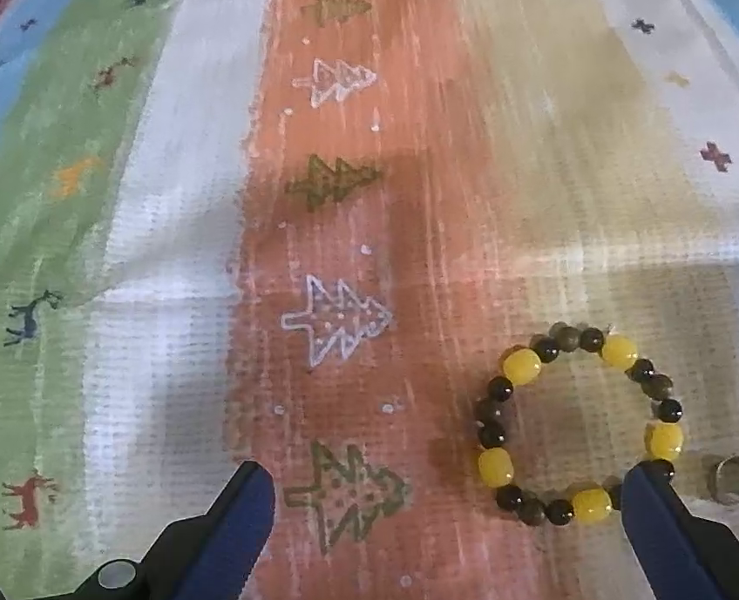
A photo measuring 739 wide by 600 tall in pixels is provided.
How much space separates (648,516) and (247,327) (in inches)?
5.85

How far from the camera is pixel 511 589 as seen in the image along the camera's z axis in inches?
5.87

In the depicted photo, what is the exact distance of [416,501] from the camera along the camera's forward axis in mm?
165

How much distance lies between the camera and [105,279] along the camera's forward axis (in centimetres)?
20.8

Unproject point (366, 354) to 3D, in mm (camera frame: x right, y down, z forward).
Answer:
(-1, 19, 188)

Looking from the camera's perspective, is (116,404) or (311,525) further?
(116,404)

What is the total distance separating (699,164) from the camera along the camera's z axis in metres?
0.215

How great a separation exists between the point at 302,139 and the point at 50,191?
5.26 inches

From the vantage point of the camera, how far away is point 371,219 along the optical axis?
21.2cm

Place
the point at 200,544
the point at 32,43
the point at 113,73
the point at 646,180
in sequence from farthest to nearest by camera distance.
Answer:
the point at 32,43 → the point at 113,73 → the point at 646,180 → the point at 200,544

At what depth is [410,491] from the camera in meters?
0.166

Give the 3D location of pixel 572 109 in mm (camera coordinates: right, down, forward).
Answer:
(95, -94, 234)

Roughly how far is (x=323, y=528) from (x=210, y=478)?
0.043 metres

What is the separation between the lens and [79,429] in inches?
7.18

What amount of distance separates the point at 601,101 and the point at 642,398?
151 millimetres

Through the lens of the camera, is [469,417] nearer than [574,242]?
Yes

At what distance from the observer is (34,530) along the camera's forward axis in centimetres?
16.6

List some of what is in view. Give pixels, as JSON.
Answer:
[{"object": "small metal ring", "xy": [732, 479]}]
